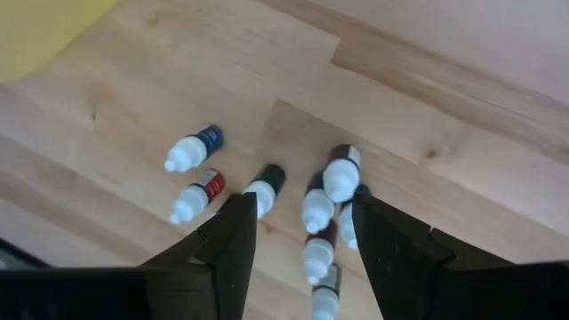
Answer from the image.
<question>If the small bottle located at (196, 147) and the white cap located at (318, 249) were both pushed leftward across the camera's view, which of the white cap located at (318, 249) or the small bottle located at (196, 147) would be in the lead?</question>
<answer>the small bottle</answer>
<question>To slide the white cap located at (318, 249) toward the small bottle located at (196, 147), which way should I push it, right or left, from the camera's view?</question>
<answer>left</answer>
